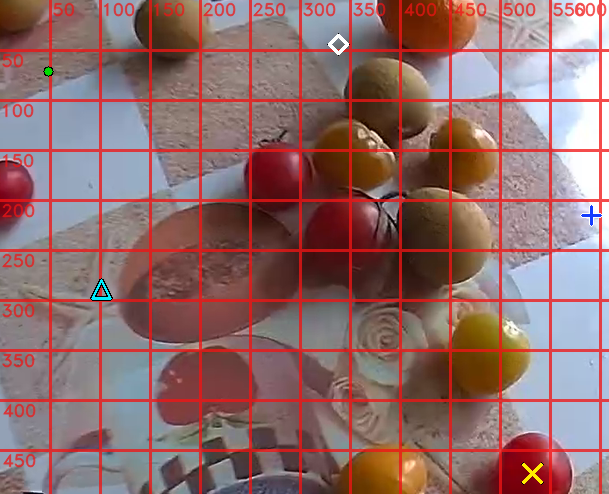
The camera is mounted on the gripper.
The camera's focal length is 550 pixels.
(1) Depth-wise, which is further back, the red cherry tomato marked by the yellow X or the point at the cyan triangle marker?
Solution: the point at the cyan triangle marker
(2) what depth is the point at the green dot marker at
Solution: 18.8cm
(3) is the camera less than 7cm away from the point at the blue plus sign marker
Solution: no
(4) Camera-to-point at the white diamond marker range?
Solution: 20.0cm
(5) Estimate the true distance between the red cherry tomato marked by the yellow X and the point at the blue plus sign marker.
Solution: 9.7cm
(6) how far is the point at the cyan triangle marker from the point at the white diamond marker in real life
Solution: 12.5cm
